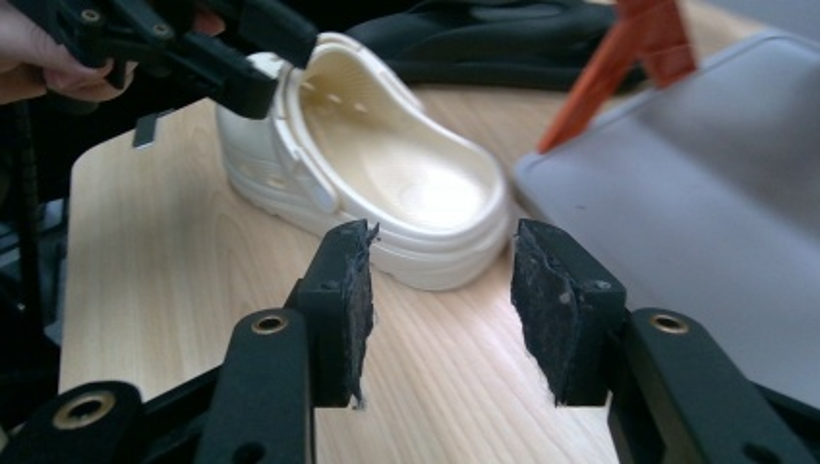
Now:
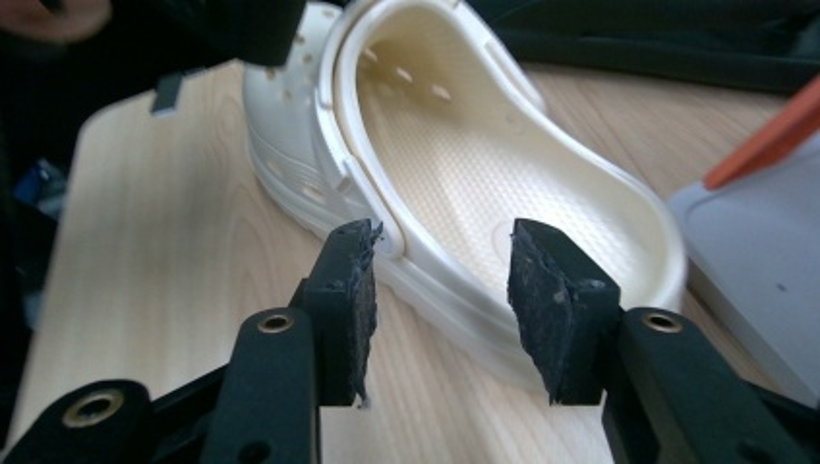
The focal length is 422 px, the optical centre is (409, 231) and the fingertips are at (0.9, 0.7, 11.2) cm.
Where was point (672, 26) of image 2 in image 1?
[513, 51]
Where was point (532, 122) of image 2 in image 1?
[417, 121]
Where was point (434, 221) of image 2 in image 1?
[362, 188]
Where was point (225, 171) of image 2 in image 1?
[203, 183]
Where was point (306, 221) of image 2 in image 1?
[273, 206]
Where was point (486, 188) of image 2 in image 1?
[395, 168]
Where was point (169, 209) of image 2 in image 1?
[160, 216]
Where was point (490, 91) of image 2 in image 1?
[387, 103]
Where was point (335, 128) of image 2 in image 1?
[288, 131]
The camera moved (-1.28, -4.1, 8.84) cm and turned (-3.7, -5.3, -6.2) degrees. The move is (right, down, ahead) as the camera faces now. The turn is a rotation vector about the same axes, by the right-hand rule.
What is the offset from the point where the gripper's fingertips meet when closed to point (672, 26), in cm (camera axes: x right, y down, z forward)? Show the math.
Same point in image 1: (513, 51)
Lens distortion: small
Corrected for the turn = (513, 51) rotated by (3.7, 5.3, 6.2) degrees = (581, 27)
Parallax in x = 581 − 672 = -91 px
Pixels from centre = 581 − 409 = 172 px
Depth = (focal length × move right − pixels from centre × move ahead) / parallax = (422 × (-1.28) − 172 × 8.84) / (-91) = (-540.16 − 1520.48) / (-91) = -2060.64 / (-91) = 22.6 cm
Right of the camera ≈ 14.2 cm
Down from the camera ≈ -11.1 cm
From the fingertips = (right, down, depth) − fingertips = (14.2, -11.1, 22.6) − (0.9, 0.7, 11.2) = (13.3, -11.8, 11.4) cm
Would closing now pinch that exact spot? no
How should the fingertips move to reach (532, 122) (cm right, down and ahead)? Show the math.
Same point in image 1: (417, 121)
Lens distortion: small
Corrected for the turn = (417, 121) rotated by (3.7, 5.3, 6.2) degrees = (470, 94)
Parallax in x = 470 − 532 = -62 px
Pixels from centre = 470 − 409 = 61 px
Depth = (focal length × move right − pixels from centre × move ahead) / parallax = (422 × (-1.28) − 61 × 8.84) / (-62) = (-540.16 − 539.24) / (-62) = -1079.4 / (-62) = 17.4 cm
Right of the camera = (x − centre x) × depth / focal length = (532 − 409) × 17.4 / 422 = 5.1 cm
Down from the camera = (y − centre y) × depth / focal length = (122 − 231) × 17.4 / 422 = -4.5 cm
From the fingertips = (right, down, depth) − fingertips = (5.1, -4.5, 17.4) − (0.9, 0.7, 11.2) = (4.2, -5.2, 6.2) cm
Would closing now pinch that exact spot? no
